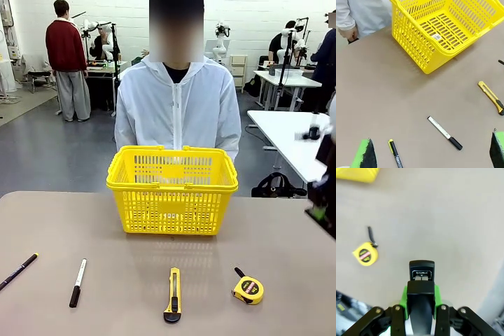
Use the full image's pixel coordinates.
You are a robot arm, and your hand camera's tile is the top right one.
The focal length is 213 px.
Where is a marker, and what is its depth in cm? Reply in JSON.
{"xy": [444, 132], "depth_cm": 60.5}
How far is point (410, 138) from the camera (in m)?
0.575
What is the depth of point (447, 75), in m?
0.706
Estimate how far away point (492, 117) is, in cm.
67.6
